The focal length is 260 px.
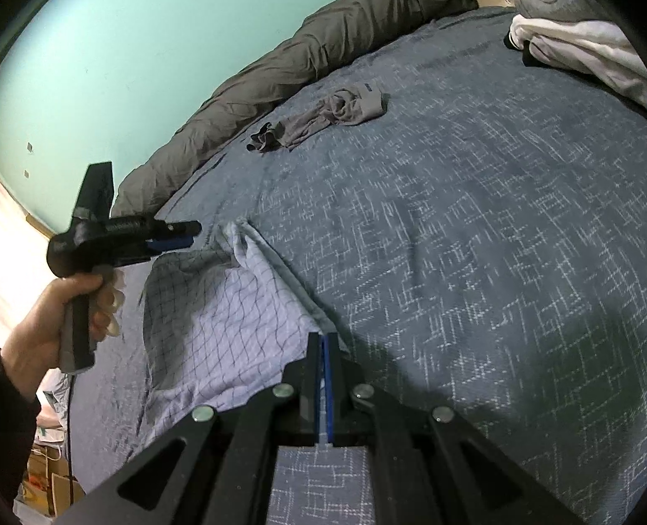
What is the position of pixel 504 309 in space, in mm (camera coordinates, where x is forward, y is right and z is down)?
(97, 85, 21)

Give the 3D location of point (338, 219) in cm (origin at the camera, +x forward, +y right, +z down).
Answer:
(21.3, 1.3, -3.6)

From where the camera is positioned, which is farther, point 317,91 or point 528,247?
point 317,91

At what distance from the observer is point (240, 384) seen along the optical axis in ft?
0.540

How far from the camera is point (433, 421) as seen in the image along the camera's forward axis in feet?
0.199

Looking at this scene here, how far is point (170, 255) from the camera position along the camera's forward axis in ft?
0.903

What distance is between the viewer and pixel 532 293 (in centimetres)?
9.0

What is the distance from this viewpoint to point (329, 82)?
21.75 inches

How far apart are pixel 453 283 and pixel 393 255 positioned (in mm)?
46

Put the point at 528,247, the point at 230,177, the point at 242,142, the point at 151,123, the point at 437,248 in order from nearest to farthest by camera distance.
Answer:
the point at 528,247 → the point at 437,248 → the point at 230,177 → the point at 242,142 → the point at 151,123

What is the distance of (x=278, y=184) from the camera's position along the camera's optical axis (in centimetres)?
32.9

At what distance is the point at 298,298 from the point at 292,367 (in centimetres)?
8.6

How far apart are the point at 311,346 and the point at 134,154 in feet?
4.872

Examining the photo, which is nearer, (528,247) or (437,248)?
(528,247)

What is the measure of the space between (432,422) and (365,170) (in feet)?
0.710

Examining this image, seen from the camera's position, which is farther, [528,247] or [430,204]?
[430,204]

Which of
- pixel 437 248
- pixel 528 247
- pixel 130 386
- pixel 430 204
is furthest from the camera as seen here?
pixel 130 386

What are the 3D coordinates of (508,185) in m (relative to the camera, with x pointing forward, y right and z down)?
(0.127, 0.118, -0.051)

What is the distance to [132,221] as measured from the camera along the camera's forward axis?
18.4 cm

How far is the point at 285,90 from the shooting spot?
2.132 ft

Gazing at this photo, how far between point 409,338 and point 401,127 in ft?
0.716

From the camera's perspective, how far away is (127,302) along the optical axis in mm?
541

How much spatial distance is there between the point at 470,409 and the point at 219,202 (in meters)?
0.486
